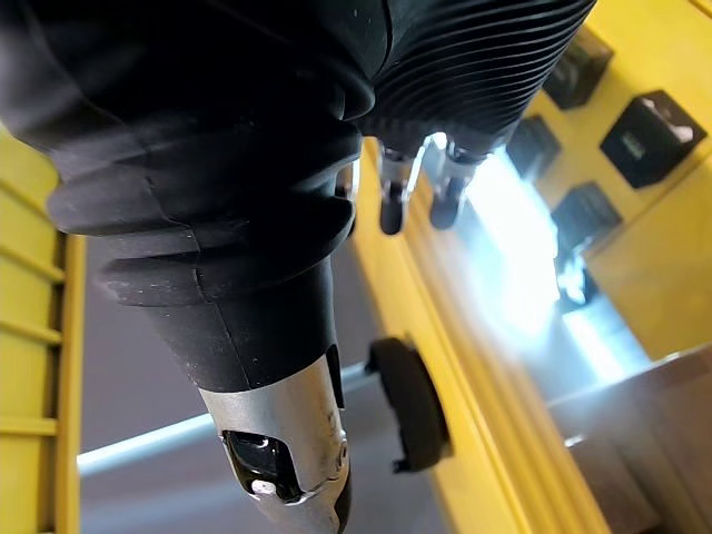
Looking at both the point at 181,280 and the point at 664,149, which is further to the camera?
the point at 664,149

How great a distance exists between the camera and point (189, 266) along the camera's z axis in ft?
0.199

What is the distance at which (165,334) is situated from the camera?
0.240 ft

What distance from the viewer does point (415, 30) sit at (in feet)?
0.247

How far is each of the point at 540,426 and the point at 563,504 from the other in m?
0.058

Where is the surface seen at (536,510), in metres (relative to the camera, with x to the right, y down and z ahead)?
(0.146, 0.179, 0.259)

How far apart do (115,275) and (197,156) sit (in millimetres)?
31

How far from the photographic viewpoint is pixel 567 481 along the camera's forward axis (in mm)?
276

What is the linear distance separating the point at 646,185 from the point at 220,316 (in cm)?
73.0

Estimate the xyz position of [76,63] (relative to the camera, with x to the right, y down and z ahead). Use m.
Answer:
(-0.032, -0.025, 0.040)

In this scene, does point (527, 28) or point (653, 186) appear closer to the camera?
point (527, 28)

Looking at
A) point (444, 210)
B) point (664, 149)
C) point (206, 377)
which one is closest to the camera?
point (206, 377)

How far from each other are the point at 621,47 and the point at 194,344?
752mm

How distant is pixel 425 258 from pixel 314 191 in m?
0.295

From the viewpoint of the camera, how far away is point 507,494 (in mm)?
264

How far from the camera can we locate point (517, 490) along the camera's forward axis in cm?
26.4

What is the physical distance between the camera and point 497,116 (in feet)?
0.383

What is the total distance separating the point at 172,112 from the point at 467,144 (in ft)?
0.394

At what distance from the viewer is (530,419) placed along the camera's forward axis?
0.966 ft

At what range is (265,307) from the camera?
0.069m

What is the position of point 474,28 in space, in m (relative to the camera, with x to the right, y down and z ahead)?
(0.030, -0.059, 0.079)

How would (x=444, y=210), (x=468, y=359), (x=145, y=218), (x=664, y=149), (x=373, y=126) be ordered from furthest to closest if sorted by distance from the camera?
1. (x=664, y=149)
2. (x=468, y=359)
3. (x=444, y=210)
4. (x=373, y=126)
5. (x=145, y=218)

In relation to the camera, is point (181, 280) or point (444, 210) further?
point (444, 210)
